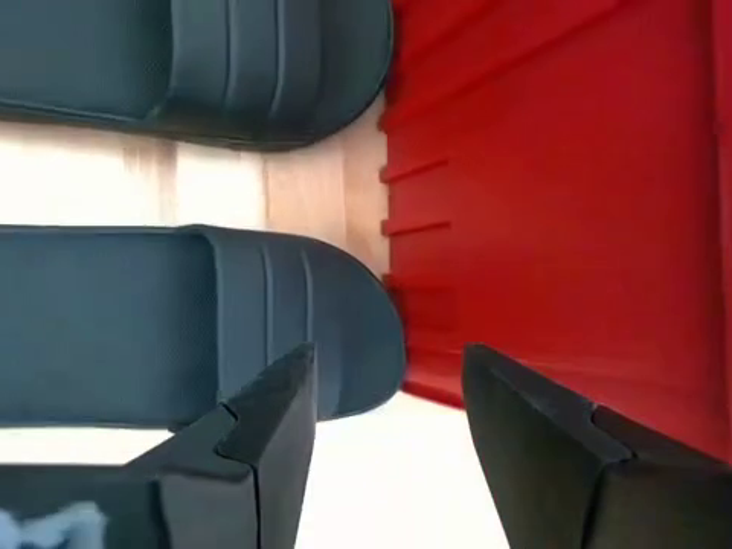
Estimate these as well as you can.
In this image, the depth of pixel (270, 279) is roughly 0.207 m.
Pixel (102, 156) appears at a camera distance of 0.222 m.
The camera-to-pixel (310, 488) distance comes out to 0.274 m.
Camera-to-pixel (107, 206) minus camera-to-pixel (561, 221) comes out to 0.034 m.
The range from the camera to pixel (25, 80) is 0.189 m.
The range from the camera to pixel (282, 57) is 0.216 m.
